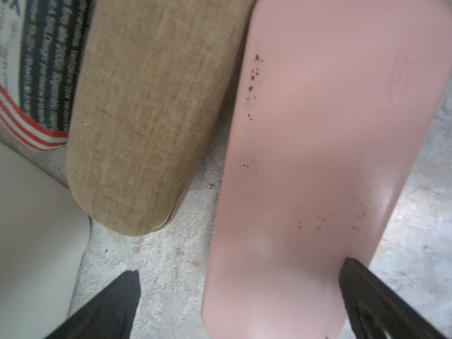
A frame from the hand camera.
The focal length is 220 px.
Depth-wise, along the approach, the smooth pink case @ (352, 47) lies in front of the fingers by 0.8 inches.
Depth-wise, along the approach, the tan woven case @ (176, 0) lies in front of the fingers by 1.1 inches.
Pointing the TCP at the smooth pink case @ (352, 47) means moving it in the image up.
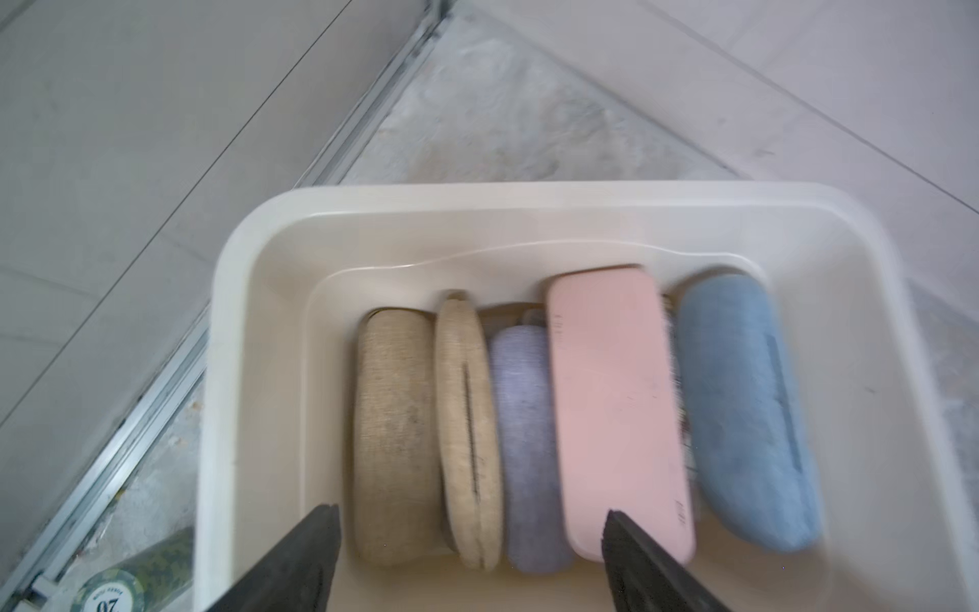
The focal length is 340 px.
Depth-wise, along the approach, the light blue case @ (756, 470) lies in front of the fingers by 3.2 inches.
Depth-wise, along the approach, the storage bin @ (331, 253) lies in front of the fingers by 4.3 inches.
Pointing the TCP at the storage bin means moving it in the image up.
